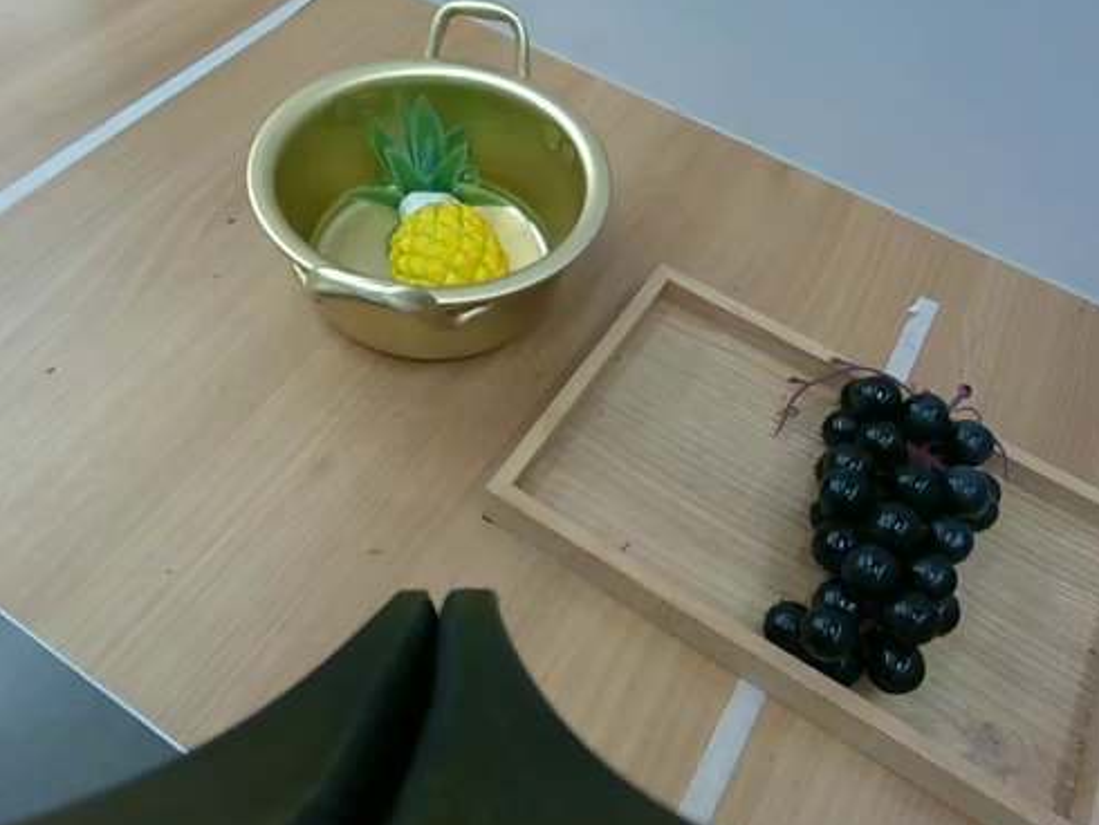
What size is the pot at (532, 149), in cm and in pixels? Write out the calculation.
Actual size ≈ 16.0 cm
Opposite edges: (356, 68), (524, 330)
Size in pixels = √((524 − 356)² + (330 − 68)²) = 311 px
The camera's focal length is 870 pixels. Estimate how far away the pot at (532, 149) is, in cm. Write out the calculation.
Distance from the camera = focal length × actual size ÷ size in pixels = 870 × 16.0 ÷ 311 = 44.8 cm
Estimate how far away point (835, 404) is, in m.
0.42
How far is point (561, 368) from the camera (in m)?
0.43
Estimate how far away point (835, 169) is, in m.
0.52
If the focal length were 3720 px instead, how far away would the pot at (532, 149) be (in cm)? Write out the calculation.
Distance from the camera = focal length × actual size ÷ size in pixels = 3720 × 16.0 ÷ 311 = 191.4 cm
